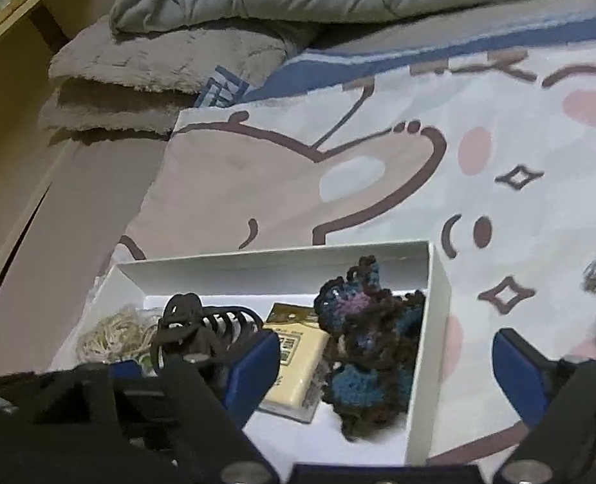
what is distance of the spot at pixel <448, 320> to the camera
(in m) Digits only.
0.294
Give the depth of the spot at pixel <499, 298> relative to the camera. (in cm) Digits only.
28.2
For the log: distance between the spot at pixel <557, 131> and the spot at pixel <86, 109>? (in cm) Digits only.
74.2
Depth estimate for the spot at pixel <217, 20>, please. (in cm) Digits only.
64.6
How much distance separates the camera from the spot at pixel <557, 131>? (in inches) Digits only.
13.0
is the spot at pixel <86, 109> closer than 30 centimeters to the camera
No
